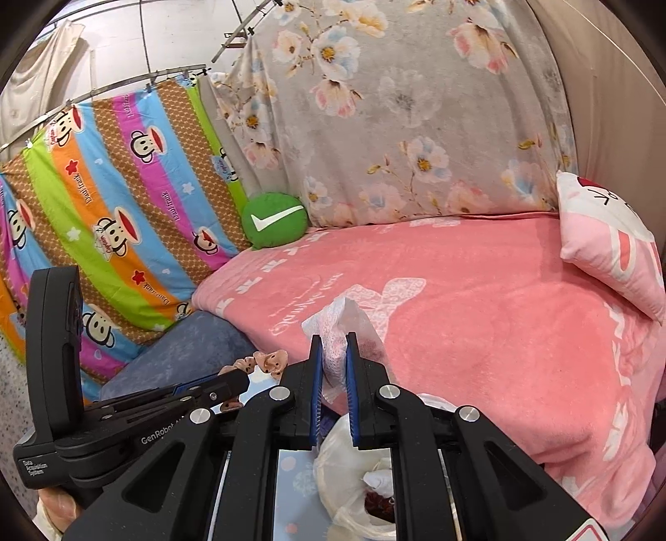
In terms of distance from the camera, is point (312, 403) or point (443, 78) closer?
point (312, 403)

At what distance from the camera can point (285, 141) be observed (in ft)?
3.459

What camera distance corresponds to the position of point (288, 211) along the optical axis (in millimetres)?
1298

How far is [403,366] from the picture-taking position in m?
0.434

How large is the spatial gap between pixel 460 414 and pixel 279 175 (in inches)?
53.10

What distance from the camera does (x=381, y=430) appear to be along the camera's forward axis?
0.067 m

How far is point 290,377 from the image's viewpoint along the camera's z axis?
92 mm

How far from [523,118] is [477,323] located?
2.022ft

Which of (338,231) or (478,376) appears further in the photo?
(338,231)

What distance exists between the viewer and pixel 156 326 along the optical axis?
0.961 meters

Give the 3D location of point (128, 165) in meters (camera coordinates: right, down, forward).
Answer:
(-0.886, -0.493, 0.760)

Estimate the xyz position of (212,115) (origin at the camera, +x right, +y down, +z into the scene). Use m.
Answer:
(-0.636, -0.853, 1.031)

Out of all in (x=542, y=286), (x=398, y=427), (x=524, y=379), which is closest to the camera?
(x=398, y=427)

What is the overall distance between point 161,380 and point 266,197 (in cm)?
103.3

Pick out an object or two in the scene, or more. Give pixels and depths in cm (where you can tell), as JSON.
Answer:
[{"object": "scrunchie", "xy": [266, 362], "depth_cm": 18.4}, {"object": "pink pillow", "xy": [612, 246]}, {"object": "crumpled white tissue", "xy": [347, 322], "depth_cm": 13.4}]

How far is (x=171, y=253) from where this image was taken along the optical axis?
100.1 cm

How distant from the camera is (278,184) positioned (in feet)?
4.231

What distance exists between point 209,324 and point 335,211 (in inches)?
30.06
